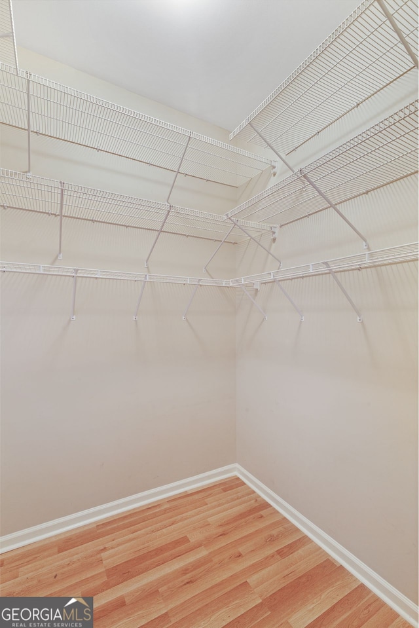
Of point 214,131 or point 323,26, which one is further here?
point 214,131

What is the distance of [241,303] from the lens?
2605 mm

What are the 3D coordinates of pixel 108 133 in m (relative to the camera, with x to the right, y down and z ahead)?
(-0.69, -1.23, 1.97)

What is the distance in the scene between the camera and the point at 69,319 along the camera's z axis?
1.95 metres

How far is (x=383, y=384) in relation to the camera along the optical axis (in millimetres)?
1488

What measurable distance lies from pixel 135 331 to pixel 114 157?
129cm

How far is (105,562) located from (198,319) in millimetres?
1670

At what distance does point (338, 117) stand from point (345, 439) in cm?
185

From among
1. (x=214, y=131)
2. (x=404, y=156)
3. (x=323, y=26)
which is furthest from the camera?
(x=214, y=131)

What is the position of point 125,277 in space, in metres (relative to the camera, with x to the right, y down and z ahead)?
(-0.59, -0.26, 2.03)

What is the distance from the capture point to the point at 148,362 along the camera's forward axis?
2234mm

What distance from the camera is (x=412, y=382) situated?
4.50ft

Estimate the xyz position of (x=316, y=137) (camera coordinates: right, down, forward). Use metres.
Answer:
(0.70, -1.15, 1.90)

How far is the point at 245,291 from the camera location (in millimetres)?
2291

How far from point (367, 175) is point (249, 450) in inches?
85.3

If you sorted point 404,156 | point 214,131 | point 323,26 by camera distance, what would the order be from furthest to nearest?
1. point 214,131
2. point 323,26
3. point 404,156

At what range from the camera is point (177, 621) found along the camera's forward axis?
1.33 metres

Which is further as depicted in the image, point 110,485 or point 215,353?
point 215,353

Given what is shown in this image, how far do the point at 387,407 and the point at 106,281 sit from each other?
6.22 feet

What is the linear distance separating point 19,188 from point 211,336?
1.70m

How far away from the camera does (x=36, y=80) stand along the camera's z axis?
1.25 meters

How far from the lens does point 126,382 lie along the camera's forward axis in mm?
2139

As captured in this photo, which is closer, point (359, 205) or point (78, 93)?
point (78, 93)
